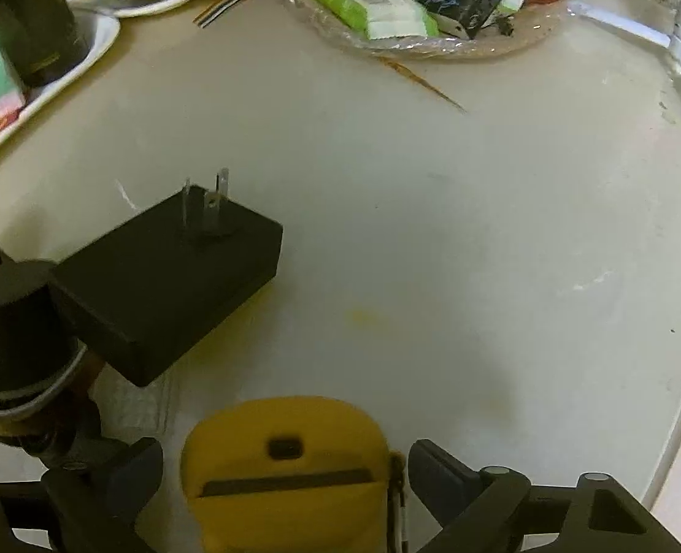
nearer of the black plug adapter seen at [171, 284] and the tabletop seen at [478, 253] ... black plug adapter
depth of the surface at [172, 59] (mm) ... 304
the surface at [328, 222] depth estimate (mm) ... 225
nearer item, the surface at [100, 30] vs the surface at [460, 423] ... surface at [460, 423]
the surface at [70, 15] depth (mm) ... 282
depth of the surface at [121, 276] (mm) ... 155
